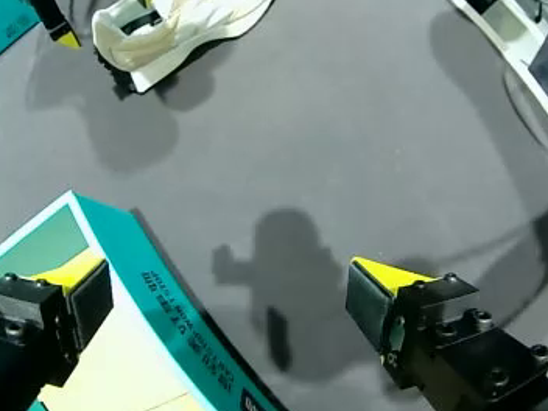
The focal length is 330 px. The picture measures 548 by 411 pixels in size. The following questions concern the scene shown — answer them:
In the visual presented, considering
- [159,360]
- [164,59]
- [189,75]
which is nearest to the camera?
[159,360]

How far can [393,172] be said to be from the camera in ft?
1.281

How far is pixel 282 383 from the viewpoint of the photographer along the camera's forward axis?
0.351m

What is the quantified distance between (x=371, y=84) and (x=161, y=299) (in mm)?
360

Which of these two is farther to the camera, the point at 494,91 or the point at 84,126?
the point at 494,91

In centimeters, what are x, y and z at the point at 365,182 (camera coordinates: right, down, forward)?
(11.0, -2.5, 38.7)

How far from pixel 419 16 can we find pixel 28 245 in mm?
604

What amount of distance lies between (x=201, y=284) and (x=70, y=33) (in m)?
0.303

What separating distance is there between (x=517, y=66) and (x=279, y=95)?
0.444 metres

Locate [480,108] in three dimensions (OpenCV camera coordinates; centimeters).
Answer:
(31.5, -12.8, 41.0)

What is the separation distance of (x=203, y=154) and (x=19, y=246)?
0.234 meters

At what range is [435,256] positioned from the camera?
37.8 cm

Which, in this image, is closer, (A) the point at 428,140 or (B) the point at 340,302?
(B) the point at 340,302

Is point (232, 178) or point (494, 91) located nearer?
point (232, 178)

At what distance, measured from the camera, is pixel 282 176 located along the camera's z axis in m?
0.384

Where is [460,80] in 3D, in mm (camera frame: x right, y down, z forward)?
(287, -173, 415)

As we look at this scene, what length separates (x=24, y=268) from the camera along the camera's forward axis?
26.8 cm

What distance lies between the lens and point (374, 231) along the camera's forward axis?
1.246ft

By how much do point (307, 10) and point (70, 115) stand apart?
377 mm

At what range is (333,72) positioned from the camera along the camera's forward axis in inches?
15.96

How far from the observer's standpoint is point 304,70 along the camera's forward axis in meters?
0.404

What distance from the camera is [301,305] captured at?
14.37 inches

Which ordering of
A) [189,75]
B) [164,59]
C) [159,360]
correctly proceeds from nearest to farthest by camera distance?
[159,360] < [164,59] < [189,75]
